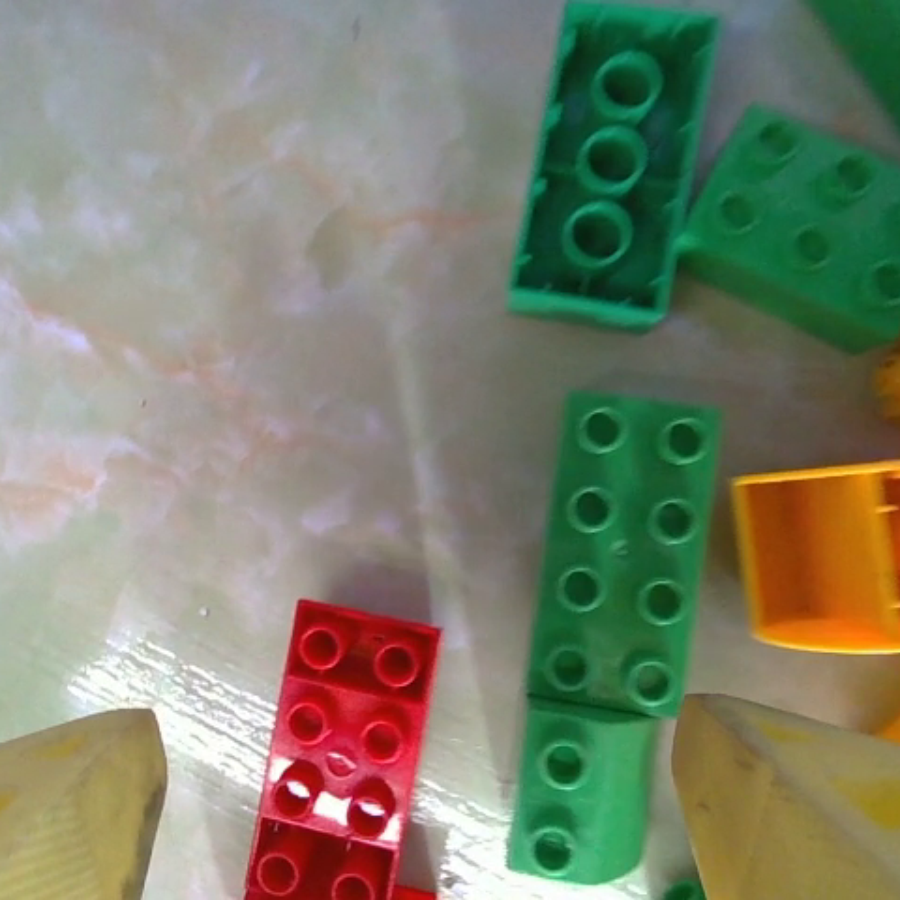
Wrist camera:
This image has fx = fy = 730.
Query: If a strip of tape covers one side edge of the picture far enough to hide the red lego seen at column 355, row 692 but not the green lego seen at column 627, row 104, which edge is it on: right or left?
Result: left
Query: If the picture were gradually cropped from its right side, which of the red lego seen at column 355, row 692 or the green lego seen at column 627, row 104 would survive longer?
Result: the red lego
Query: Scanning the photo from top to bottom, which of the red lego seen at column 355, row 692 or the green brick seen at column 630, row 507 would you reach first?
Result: the green brick
